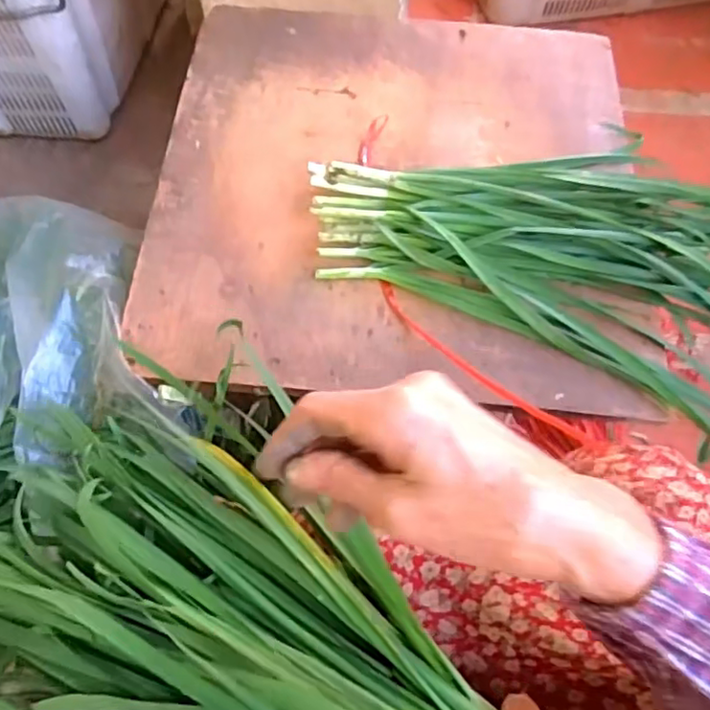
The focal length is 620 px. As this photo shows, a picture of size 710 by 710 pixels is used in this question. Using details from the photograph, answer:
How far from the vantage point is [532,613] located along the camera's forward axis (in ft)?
1.156

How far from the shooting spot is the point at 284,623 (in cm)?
33.3

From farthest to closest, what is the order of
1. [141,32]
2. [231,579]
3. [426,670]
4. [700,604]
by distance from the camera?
[141,32], [231,579], [426,670], [700,604]

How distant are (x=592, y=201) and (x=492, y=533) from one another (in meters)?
0.385

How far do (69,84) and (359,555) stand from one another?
3.161 feet

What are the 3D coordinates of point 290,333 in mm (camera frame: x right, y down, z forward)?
(-52, -16, 485)

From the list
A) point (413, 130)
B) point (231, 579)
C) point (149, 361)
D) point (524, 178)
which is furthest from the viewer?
point (413, 130)

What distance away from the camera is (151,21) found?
3.939 ft

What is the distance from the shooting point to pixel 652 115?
1121 millimetres

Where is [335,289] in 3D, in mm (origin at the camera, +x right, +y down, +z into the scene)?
(-17, -52, 503)

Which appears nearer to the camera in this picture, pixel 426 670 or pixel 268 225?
pixel 426 670

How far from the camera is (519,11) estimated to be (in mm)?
1219

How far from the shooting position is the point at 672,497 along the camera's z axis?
0.366 m

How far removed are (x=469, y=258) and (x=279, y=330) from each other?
0.157m

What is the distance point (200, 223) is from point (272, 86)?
0.173 meters

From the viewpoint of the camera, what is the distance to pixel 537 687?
356 mm

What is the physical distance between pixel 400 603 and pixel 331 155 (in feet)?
1.305

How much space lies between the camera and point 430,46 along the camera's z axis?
64.3 centimetres

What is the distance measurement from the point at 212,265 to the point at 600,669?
15.32 inches

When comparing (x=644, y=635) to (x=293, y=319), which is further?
(x=293, y=319)

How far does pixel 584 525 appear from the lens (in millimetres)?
224

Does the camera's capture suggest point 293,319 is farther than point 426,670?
Yes

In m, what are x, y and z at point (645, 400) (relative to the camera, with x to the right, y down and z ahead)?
(0.217, 0.035, 0.468)
